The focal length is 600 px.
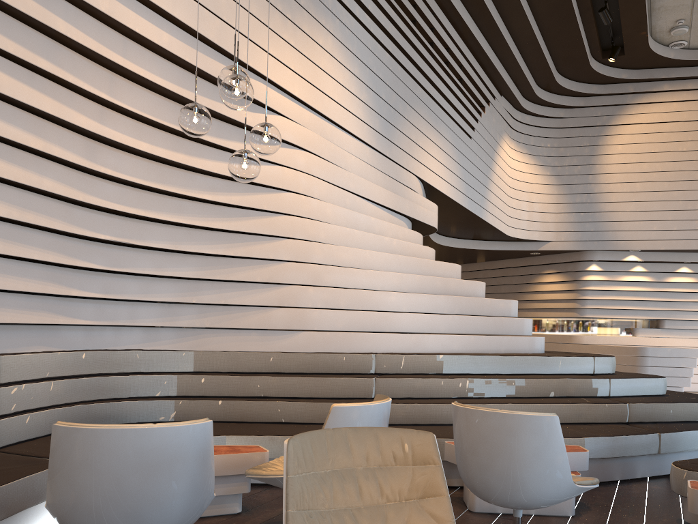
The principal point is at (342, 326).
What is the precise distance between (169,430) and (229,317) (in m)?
2.56

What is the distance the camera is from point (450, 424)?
184 inches

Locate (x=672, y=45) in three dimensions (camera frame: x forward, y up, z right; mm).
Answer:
(10349, 4847, 5690)

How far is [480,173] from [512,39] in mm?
2090

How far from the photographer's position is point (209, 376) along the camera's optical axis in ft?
14.9

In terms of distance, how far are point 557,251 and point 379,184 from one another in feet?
22.4

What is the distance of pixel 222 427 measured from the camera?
4302 mm

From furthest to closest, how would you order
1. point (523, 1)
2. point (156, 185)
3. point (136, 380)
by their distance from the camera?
point (523, 1)
point (136, 380)
point (156, 185)

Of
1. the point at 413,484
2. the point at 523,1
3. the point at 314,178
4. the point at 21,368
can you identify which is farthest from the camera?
the point at 523,1

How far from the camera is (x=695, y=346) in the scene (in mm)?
12136

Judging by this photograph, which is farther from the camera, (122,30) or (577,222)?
(577,222)

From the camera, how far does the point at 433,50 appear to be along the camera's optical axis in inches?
291

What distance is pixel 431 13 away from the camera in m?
7.33

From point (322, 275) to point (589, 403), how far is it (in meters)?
2.43

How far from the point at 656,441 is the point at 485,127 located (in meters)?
6.34

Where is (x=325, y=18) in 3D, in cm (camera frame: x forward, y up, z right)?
(500, 257, -14)

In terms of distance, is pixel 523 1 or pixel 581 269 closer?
pixel 523 1

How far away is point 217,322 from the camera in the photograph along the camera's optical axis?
15.0ft

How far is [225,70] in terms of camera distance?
305 centimetres

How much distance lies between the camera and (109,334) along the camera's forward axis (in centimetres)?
425

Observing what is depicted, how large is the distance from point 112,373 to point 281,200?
1778mm

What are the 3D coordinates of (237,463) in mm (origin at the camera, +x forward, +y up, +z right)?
(3474, -788, -604)

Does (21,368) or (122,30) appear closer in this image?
(122,30)
